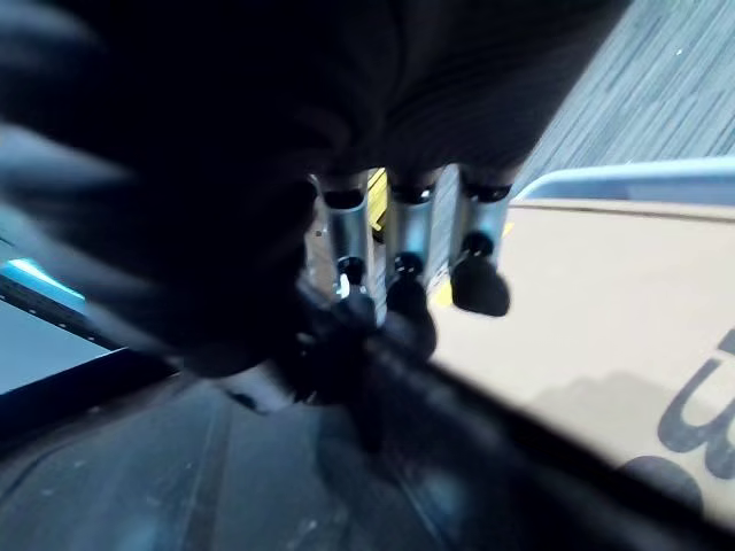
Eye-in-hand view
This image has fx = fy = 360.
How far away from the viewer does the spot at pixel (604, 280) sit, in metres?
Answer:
The camera is 0.27 m from the spot at pixel (604, 280).
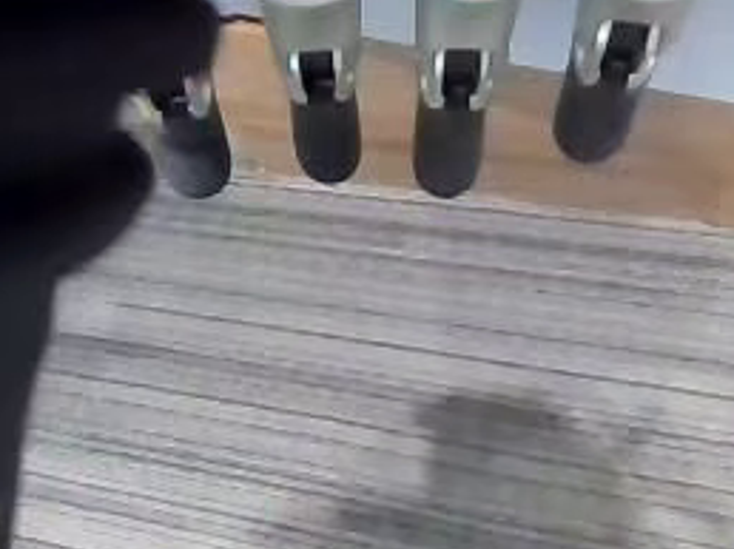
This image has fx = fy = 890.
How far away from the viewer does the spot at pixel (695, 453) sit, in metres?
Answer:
The camera is 0.56 m from the spot at pixel (695, 453).
